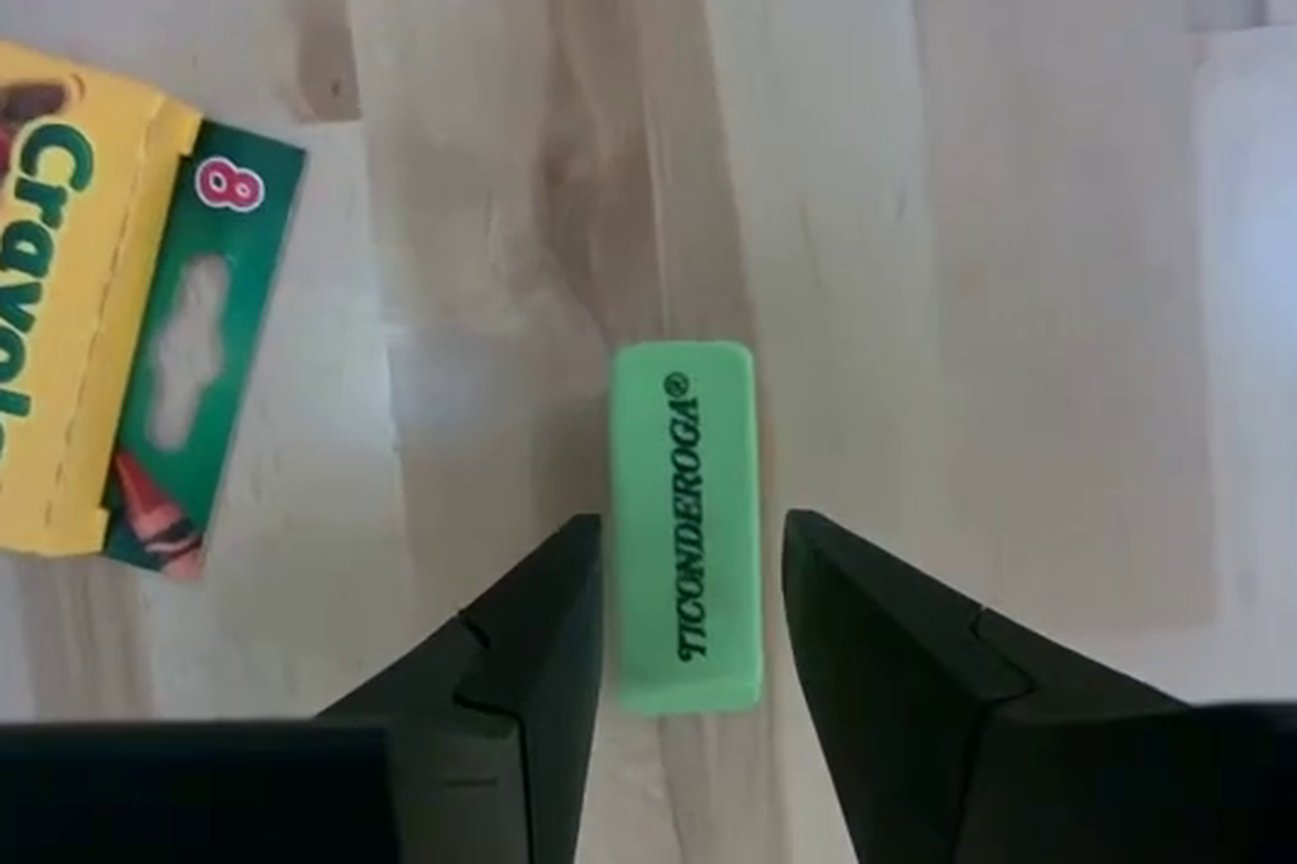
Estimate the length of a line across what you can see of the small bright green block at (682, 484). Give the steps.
Physical size ≈ 5.2 cm
Opposite edges: (679, 341), (689, 711)
Apparent size = sqrt((689 - 679)^2 + (711 - 341)^2) = 370 px
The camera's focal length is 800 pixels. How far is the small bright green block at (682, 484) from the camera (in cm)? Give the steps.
Depth = focal length * physical size / apparent size = 800 * 5.2 / 370 = 11.2 cm
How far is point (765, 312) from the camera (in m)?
0.126
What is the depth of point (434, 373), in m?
0.125
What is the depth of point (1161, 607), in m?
0.130
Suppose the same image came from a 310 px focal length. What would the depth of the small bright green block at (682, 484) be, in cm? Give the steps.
Depth = focal length * physical size / apparent size = 310 * 5.2 / 370 = 4.4 cm
